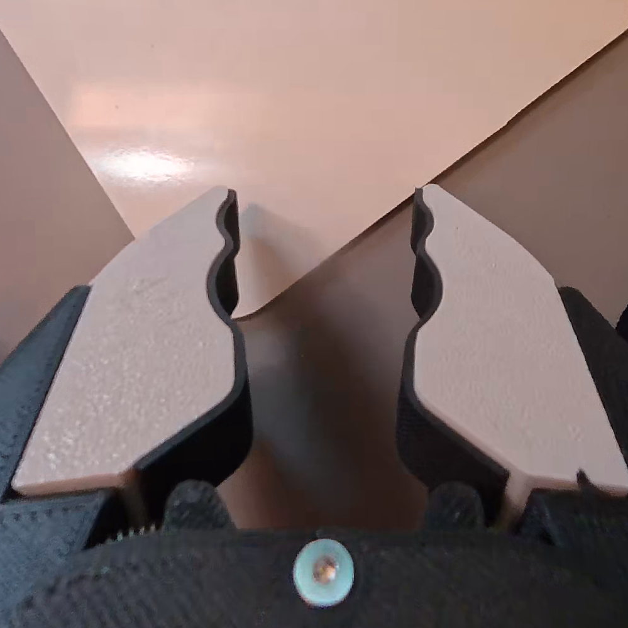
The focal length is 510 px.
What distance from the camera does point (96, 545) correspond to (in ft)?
0.208

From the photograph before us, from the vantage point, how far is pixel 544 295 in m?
0.091

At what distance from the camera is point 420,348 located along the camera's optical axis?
3.22 inches

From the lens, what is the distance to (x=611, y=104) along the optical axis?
13.1 cm

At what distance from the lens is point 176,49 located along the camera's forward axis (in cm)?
15.3

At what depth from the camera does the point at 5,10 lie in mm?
163

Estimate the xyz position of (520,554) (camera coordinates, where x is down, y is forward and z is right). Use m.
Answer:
(0.023, 0.056, 0.021)

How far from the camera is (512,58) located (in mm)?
134

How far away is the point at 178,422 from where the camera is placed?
7.3 cm

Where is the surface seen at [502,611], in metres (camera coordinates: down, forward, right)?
(0.027, 0.053, 0.018)

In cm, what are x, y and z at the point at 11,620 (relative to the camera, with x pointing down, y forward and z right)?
(2.7, 5.3, -2.7)

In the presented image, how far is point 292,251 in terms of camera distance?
0.150 meters
